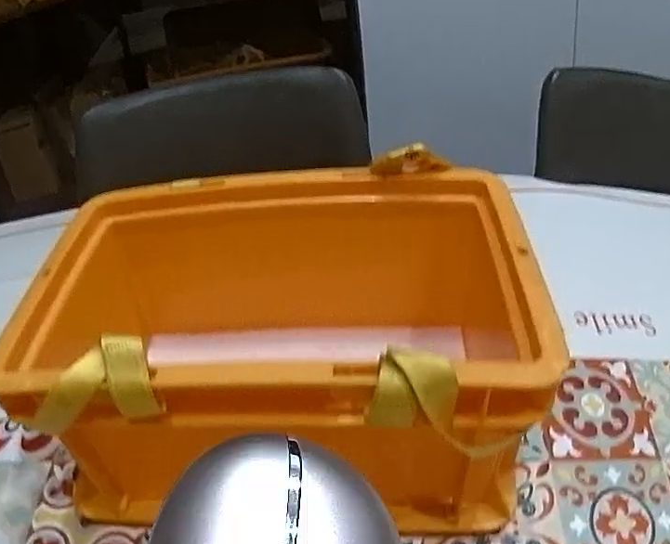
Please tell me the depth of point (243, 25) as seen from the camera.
approx. 51.2 in

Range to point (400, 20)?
approx. 36.1 in

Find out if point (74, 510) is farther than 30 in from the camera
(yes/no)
no

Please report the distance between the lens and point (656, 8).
approx. 34.8 in

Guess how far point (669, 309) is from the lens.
approx. 19.1 in

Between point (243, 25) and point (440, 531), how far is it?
approx. 50.3 in

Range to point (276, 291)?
approx. 17.0 in

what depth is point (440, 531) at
approx. 12.2 in

